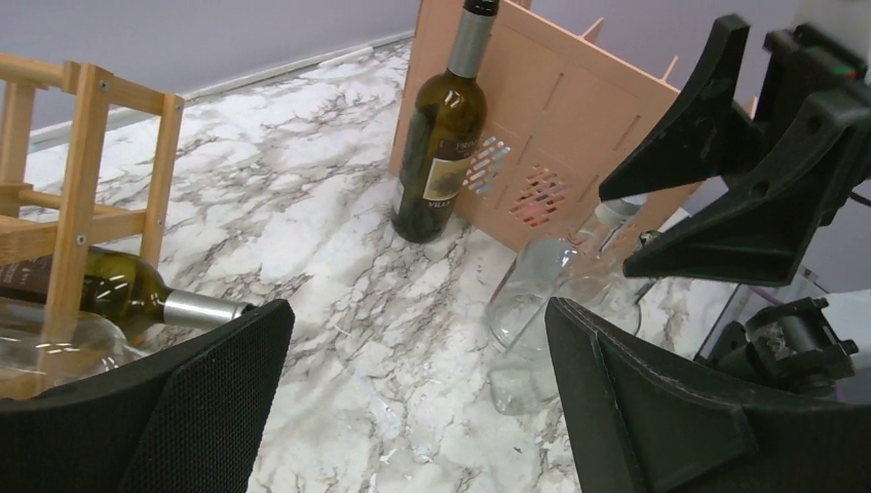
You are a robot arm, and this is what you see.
How far is the bottle at pixel (449, 115) from where the fingertips are?
Answer: 0.308 meters
to reach the wooden wine rack at pixel (91, 223) do the jaws go right?
Answer: Nope
Along the gripper's forward direction, how far do the fingertips have left to the wooden wine rack at pixel (91, 223)?
Answer: 0.132 meters
